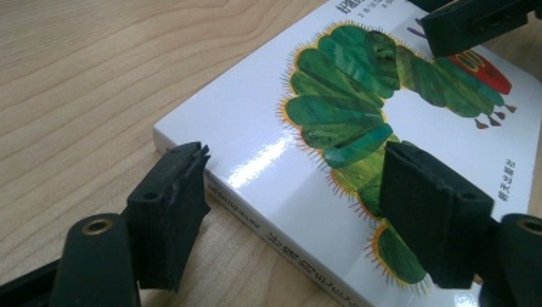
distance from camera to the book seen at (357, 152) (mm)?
109
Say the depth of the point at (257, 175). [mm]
95
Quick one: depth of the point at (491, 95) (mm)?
166
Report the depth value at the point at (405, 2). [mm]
196
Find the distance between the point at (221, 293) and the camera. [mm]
99
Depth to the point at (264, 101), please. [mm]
113
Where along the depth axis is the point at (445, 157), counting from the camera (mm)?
122
